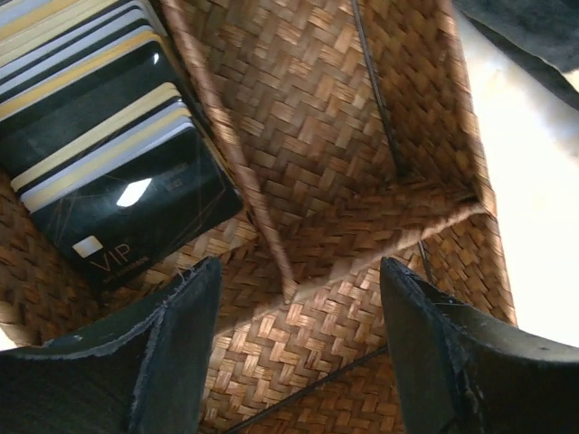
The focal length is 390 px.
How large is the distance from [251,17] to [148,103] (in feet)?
0.231

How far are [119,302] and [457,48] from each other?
197 millimetres

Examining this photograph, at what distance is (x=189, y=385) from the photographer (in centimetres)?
10.8

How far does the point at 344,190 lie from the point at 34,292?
16.1 centimetres

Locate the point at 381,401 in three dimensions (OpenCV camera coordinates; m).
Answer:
(0.055, 0.110, 0.231)

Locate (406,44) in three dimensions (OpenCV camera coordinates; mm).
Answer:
(54, -80, 179)

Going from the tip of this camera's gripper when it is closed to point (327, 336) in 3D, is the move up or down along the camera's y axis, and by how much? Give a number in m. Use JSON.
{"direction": "down", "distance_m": 0.059}

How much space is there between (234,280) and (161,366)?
0.104 metres

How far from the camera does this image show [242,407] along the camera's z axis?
0.823ft

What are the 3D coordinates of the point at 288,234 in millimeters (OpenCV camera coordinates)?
(-1, 10, 217)

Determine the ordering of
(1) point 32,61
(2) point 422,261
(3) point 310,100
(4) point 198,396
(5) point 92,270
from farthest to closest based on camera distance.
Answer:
(2) point 422,261 → (3) point 310,100 → (5) point 92,270 → (1) point 32,61 → (4) point 198,396

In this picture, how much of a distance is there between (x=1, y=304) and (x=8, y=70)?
96 millimetres

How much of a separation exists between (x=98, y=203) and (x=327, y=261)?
0.110 m

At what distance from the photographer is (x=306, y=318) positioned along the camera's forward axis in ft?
0.812

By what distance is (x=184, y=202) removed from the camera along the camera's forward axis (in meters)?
0.196

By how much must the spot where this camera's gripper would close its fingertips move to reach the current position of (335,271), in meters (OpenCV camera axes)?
(0.015, 0.003, 0.011)

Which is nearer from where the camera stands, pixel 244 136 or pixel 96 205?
pixel 96 205

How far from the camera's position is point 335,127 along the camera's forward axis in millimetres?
223

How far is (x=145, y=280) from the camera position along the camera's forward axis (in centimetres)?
21.1

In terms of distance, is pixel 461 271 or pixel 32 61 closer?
pixel 32 61

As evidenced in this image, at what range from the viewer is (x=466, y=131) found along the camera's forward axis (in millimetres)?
160

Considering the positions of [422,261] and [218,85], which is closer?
[218,85]

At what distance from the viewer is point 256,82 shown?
0.678 feet

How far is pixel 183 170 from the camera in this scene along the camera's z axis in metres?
0.191

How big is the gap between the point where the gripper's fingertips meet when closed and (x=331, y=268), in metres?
0.019

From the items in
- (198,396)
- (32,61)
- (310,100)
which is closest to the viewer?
(198,396)

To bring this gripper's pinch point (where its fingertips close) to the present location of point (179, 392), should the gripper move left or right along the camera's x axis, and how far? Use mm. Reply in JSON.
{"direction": "left", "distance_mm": 32}
